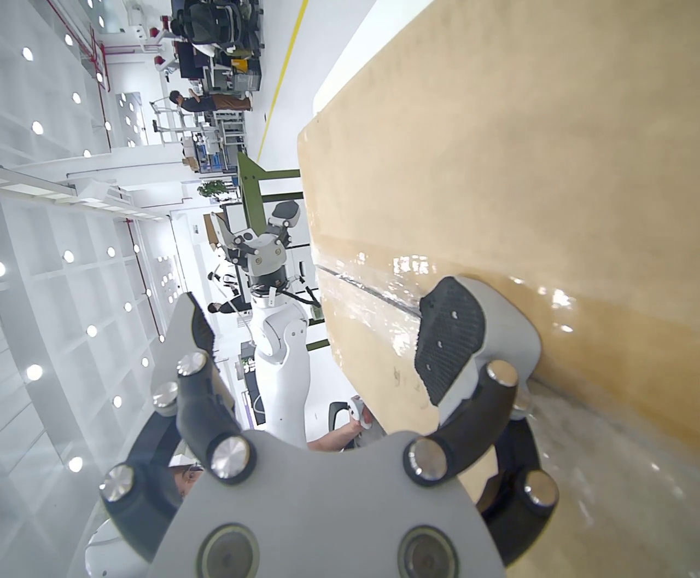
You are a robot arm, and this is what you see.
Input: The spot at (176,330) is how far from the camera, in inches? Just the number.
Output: 3.7
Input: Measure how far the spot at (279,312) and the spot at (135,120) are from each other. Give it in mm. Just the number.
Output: 7010
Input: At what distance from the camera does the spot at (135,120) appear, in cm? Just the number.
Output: 506.0
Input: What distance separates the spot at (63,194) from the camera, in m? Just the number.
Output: 4.074
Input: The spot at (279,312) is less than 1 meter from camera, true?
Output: yes
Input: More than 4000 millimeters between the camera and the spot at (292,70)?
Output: no
